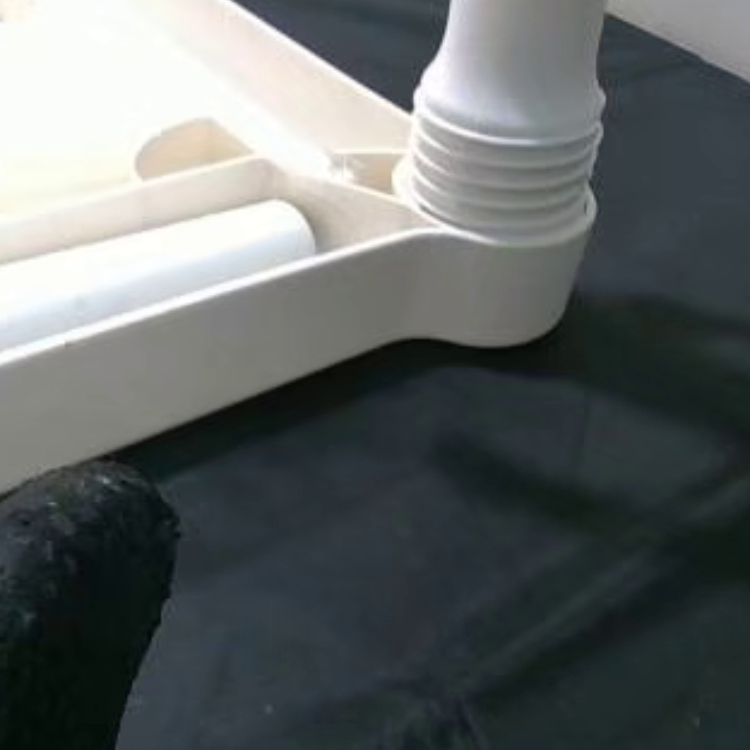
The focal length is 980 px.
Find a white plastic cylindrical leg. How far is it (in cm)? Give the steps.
Location: (506, 104)
Edge pixels: (451, 9), (599, 37)
Span in pixels = √((599 - 451)² + (37 - 9)²) = 151 px
Actual span ≈ 3.7 cm
Depth = focal length · actual span / span in pixels = 980 · 3.7 / 151 = 24.0 cm
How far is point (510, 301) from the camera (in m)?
0.27
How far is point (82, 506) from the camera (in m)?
0.08
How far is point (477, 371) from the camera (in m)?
0.28
